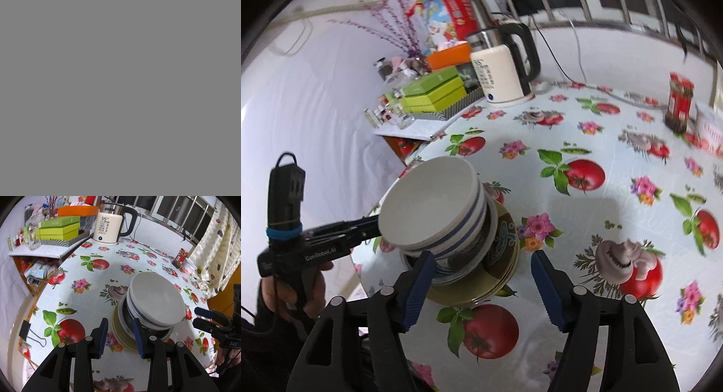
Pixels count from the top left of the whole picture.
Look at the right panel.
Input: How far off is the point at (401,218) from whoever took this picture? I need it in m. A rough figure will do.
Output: About 0.17m
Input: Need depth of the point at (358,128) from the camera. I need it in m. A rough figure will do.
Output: About 0.86m
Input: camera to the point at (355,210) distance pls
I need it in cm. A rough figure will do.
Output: About 105cm
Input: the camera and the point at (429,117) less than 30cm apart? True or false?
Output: False
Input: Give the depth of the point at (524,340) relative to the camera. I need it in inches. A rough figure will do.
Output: About 6in
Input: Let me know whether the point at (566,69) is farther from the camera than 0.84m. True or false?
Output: False
